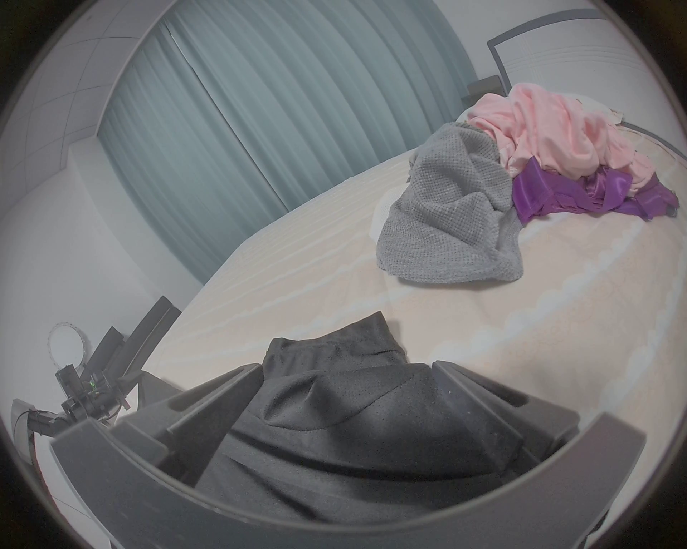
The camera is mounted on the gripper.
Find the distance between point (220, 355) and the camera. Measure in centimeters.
24.4 cm
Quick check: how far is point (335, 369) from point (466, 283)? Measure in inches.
4.9 in
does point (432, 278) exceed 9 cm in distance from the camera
yes
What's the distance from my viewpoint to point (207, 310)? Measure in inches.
18.2 in
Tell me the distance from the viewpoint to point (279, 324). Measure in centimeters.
22.6 cm
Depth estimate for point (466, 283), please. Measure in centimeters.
13.6 cm
